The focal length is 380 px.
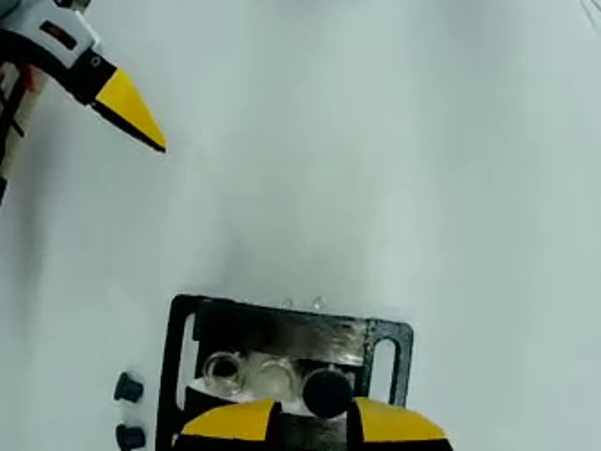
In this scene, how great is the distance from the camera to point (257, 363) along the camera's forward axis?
0.16 m

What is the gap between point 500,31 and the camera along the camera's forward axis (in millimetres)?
252

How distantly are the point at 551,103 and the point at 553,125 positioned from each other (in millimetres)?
20

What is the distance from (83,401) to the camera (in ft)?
0.65

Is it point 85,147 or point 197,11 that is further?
point 197,11

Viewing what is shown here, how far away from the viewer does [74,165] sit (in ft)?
0.81

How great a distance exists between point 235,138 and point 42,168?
0.16 meters

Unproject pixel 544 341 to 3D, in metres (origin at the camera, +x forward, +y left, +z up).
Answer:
(0.188, -0.145, -0.070)

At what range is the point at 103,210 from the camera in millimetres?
233

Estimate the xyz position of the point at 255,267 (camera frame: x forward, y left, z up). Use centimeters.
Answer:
(21.5, 2.5, -2.4)

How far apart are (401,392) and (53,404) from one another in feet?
0.73

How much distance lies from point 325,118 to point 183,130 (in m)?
0.10

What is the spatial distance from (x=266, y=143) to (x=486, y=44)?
7.44 inches

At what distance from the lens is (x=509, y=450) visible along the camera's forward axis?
172mm

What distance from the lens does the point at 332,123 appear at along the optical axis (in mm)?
237

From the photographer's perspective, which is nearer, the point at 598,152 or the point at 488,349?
the point at 488,349

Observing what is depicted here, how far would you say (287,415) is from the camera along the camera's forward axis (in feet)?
0.49

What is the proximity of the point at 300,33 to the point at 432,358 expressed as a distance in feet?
0.78

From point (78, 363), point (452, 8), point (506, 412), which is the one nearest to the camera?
point (506, 412)

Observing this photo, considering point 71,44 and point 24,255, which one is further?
point 24,255

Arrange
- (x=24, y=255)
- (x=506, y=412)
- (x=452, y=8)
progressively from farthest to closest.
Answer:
(x=452, y=8) → (x=24, y=255) → (x=506, y=412)

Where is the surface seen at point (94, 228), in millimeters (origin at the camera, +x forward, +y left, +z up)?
(230, 137, -2)

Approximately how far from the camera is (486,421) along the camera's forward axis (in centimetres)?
17.9
